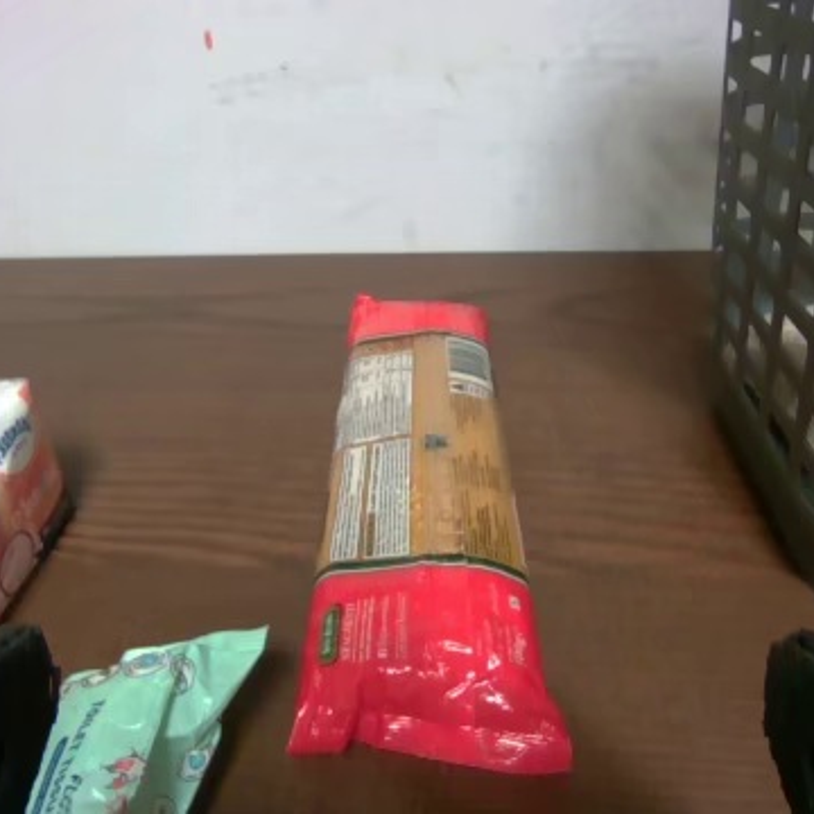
### L/R offset to the red pasta package @ (426, 688) from the tips? Reply in plain English.
Just about 0.7 centimeters right.

### Looking at the image, does the mint packet @ (134, 742) sit to the right of the end effector?
Nope.

### How far forward until the jaws are level with the mint packet @ (134, 742)? Reply in plain English.
About 7.4 centimeters along the axis.

### Vertical misalignment, gripper frame, to the mint packet @ (134, 742): how much and which way? Reply in plain English.
10.5 centimeters down.

